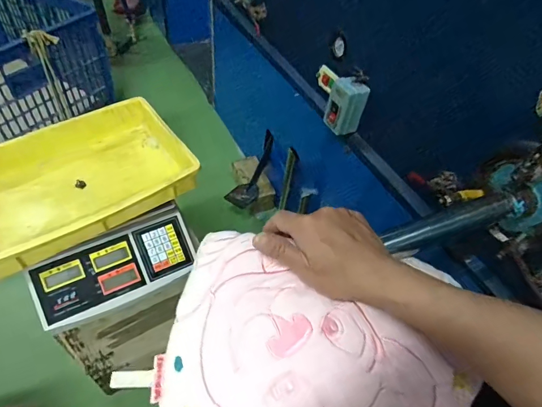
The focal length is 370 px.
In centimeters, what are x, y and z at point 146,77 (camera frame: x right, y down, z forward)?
(-74.1, -74.3, 216.6)

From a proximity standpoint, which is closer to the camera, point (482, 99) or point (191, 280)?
point (191, 280)

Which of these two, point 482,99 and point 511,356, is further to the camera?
point 482,99

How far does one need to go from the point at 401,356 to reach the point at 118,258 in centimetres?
45.4

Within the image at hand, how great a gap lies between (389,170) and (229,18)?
0.83 metres

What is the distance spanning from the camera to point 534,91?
18.81 inches

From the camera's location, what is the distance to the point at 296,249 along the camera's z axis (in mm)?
358

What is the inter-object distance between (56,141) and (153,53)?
165.8 centimetres

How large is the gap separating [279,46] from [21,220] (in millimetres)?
735

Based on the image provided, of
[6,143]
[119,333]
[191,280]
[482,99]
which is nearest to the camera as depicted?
[191,280]

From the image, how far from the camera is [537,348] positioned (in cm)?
30.2

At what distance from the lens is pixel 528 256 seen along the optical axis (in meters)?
0.53

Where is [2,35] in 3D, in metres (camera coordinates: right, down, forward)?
(-1.328, -0.828, 1.753)

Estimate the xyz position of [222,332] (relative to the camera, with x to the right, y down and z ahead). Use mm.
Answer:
(-44, 116, 335)

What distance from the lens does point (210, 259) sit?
0.38 m

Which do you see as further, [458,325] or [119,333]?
[119,333]

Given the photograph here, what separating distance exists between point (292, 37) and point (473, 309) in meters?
0.79

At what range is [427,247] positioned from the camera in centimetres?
66.4

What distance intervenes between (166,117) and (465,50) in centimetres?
197.2

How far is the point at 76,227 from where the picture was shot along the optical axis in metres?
0.56

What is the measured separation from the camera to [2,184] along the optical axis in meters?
0.62

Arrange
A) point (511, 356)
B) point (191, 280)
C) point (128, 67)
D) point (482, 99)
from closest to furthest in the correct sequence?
point (511, 356)
point (191, 280)
point (482, 99)
point (128, 67)

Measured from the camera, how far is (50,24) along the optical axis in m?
1.55
